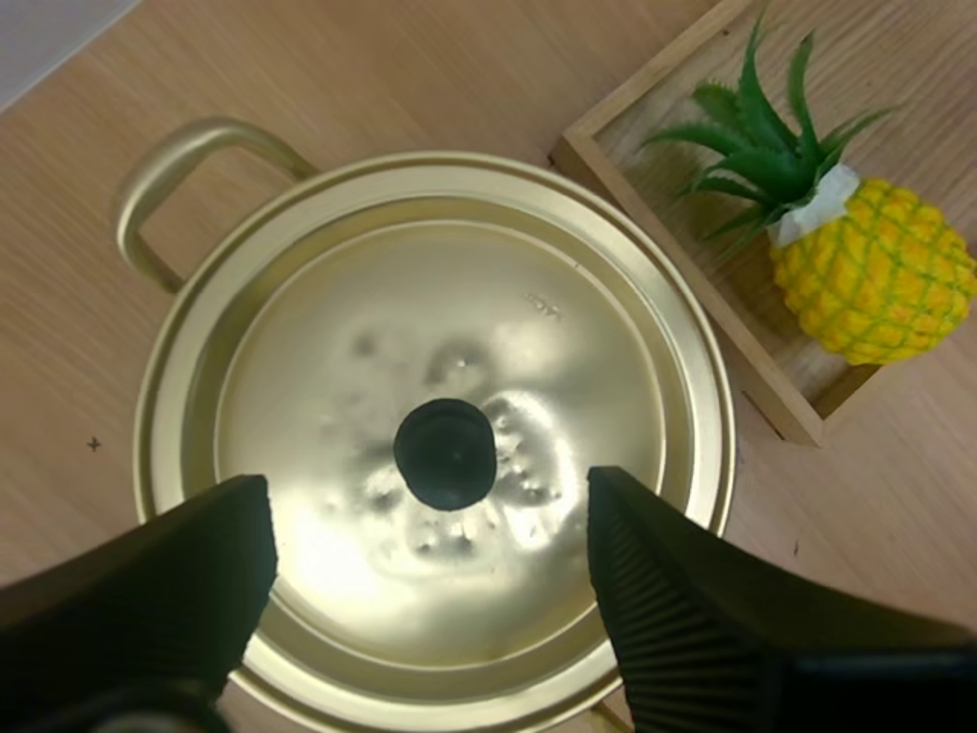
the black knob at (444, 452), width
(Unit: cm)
2.5 cm

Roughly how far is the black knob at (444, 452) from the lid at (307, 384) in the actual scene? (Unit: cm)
5.3 cm

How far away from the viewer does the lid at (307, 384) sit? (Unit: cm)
17.2 cm

